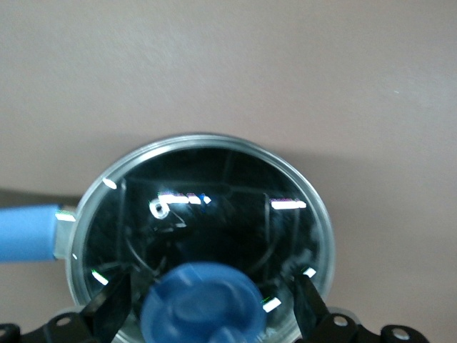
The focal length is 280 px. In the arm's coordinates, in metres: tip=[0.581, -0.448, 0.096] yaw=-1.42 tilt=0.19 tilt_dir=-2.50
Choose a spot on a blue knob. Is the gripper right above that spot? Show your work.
Blue knob: at (203, 304)
Spot straight below the gripper: (213, 279)
Offset right in the image ≈ -0.006 m
Offset up in the image ≈ 0.000 m
Image right, in the arm's axes = (cos(yaw), sin(yaw)) = (cos(-1.42), sin(-1.42)) = (0.150, -0.989)
Image up, in the arm's axes = (-sin(yaw), cos(yaw)) = (0.989, 0.150)
Move = offset right × image right + offset up × image up = -0.006 × (0.150, -0.989) + 0.000 × (0.989, 0.150) = (-0.001, 0.006) m
Target = tip + move = (0.581, -0.448) + (-0.001, 0.006) = (0.580, -0.442) m
Distance to move = √((-0.001)² + 0.006²) = 0.006 m
Lined up (within 0.02 m)? 0.006 < 0.02, so yes
